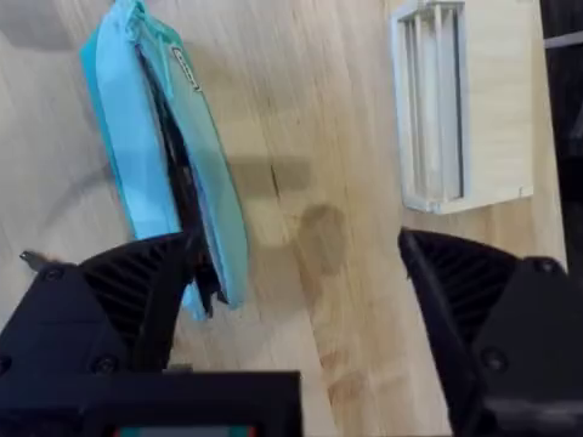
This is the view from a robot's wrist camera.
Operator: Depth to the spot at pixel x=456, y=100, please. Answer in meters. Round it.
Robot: The camera is 0.40 meters from the spot at pixel x=456, y=100.
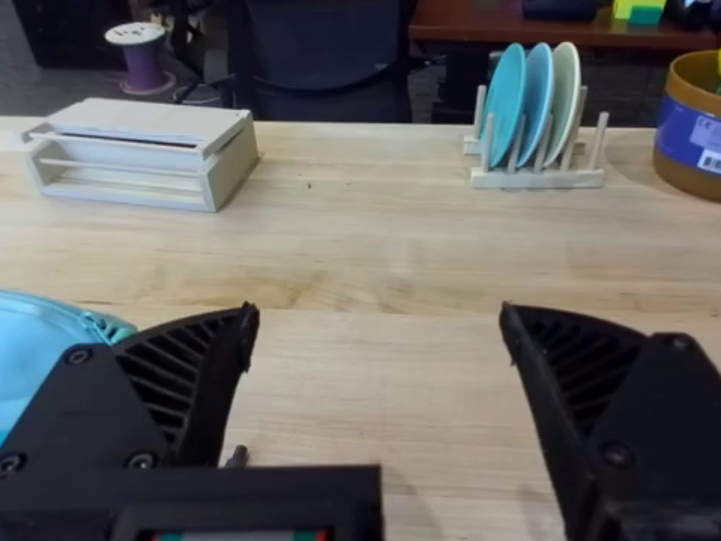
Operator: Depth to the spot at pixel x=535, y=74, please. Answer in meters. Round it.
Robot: The camera is 0.49 meters from the spot at pixel x=535, y=74.
